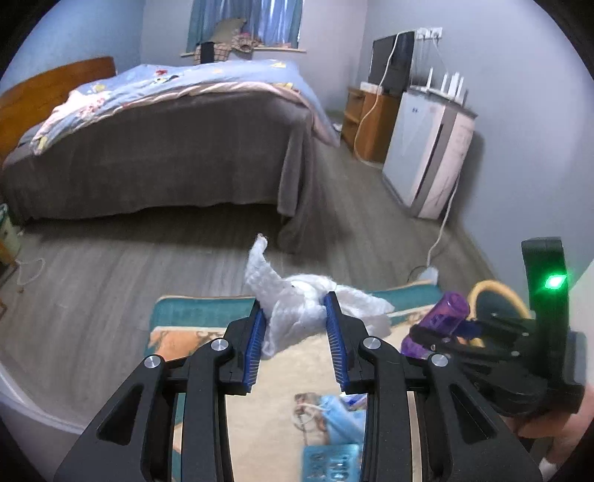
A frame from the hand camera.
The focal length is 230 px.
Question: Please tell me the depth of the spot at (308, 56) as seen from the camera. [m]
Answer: ~2.197 m.

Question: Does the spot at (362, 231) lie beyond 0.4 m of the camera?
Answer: Yes.

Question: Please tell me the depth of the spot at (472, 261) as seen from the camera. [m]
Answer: ~0.829 m.

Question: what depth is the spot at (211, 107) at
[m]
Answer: ~0.521 m.

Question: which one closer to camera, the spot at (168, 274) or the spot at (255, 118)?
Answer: The spot at (255, 118).

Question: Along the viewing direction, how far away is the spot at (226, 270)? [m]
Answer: ~0.687 m.

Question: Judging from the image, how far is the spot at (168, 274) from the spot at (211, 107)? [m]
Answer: ~0.521 m.

